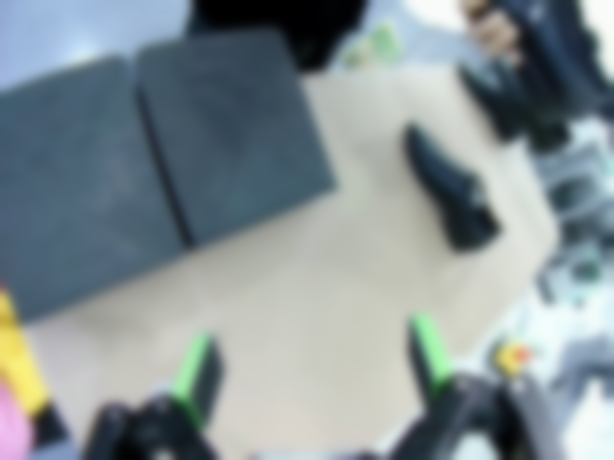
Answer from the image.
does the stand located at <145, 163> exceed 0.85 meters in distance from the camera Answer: no
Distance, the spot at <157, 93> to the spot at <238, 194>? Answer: 0.155 meters
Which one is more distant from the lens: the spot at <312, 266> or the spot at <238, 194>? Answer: the spot at <312, 266>
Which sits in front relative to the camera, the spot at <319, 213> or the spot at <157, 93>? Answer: the spot at <157, 93>
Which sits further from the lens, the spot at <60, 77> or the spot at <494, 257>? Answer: the spot at <494, 257>
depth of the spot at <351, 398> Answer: 0.465 meters
